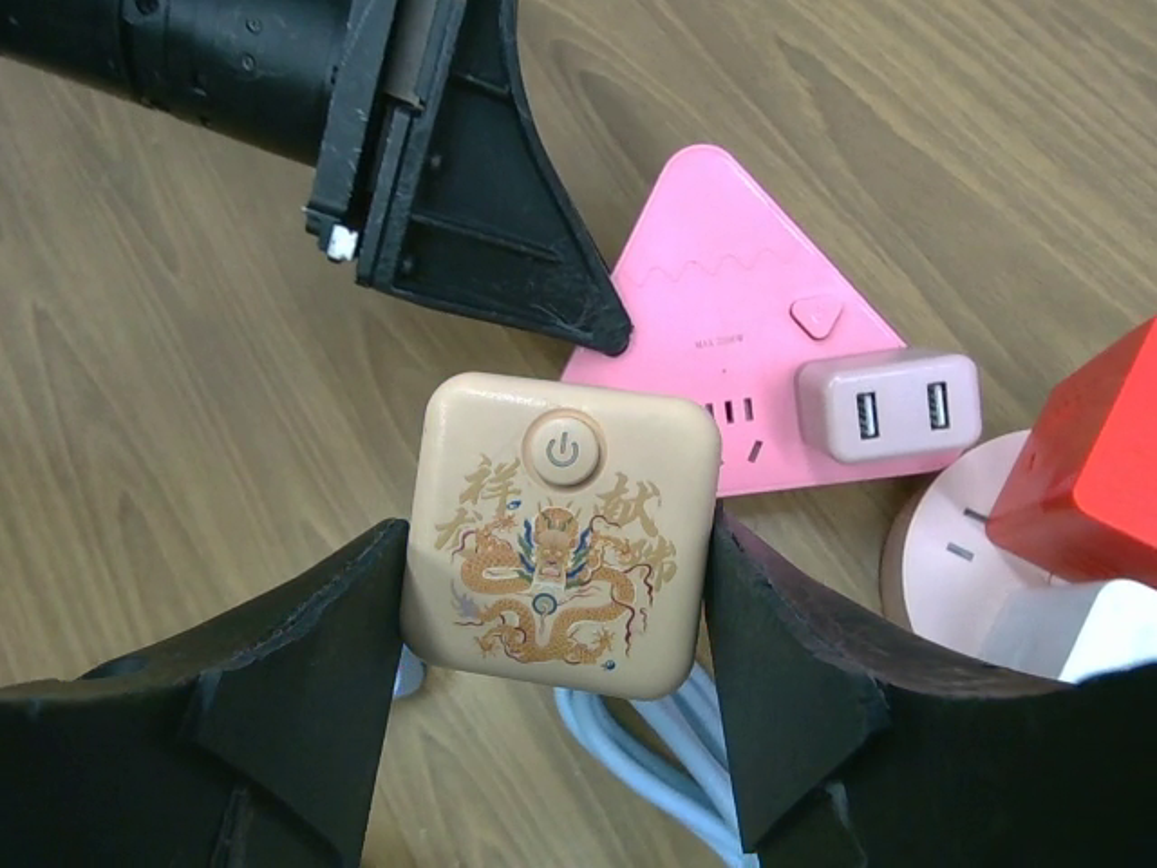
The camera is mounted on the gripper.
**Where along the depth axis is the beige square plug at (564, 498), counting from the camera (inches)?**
The beige square plug at (564, 498) sits about 5.1 in away.

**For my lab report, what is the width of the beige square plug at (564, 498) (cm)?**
It's about 5.4 cm across.

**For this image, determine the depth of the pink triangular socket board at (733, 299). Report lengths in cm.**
23.0 cm from the camera.

